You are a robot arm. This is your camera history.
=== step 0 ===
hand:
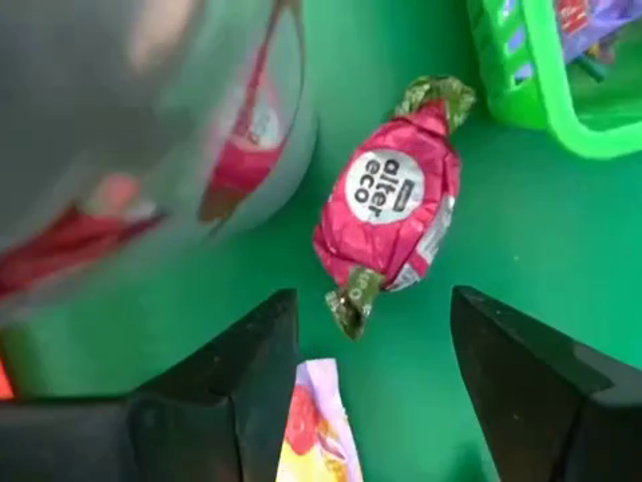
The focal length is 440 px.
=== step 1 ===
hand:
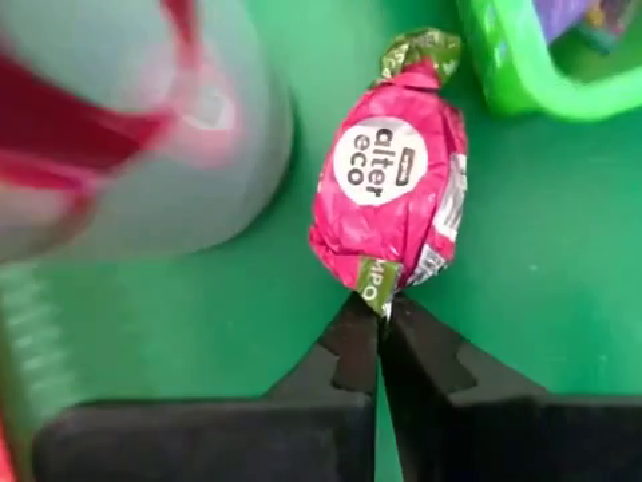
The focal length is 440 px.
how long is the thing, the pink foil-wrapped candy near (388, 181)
6.6 centimeters
